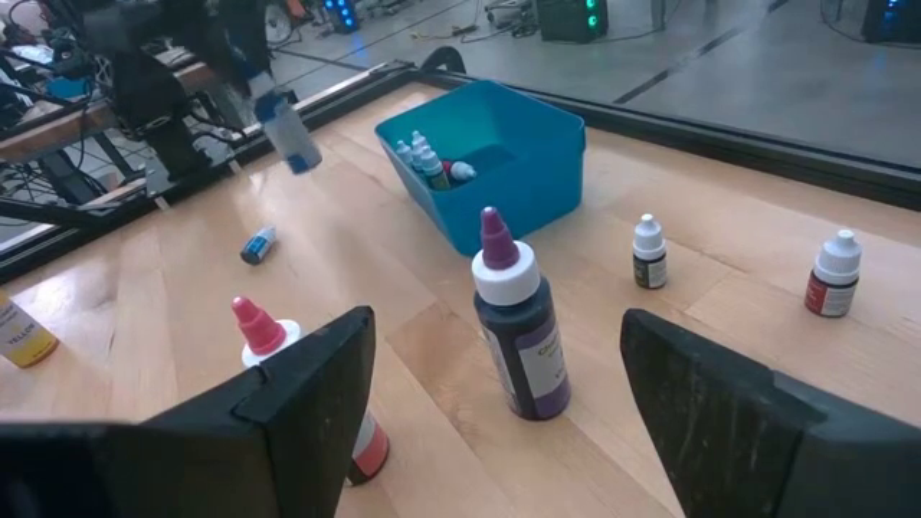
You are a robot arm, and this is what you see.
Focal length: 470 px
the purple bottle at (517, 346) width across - 3.2cm
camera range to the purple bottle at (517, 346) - 20.2cm
